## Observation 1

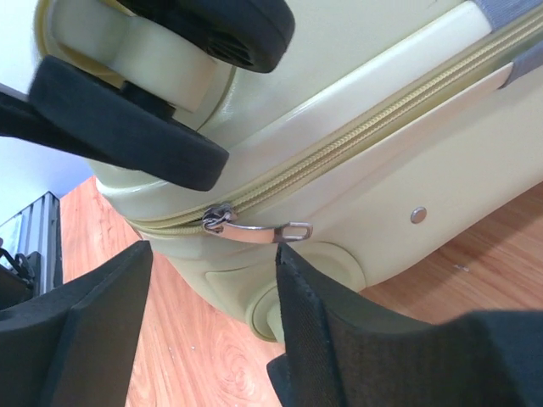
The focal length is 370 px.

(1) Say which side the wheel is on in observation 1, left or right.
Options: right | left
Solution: left
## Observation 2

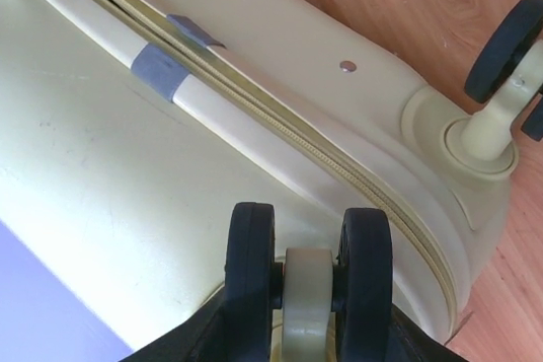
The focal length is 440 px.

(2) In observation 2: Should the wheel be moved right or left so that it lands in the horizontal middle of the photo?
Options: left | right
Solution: left
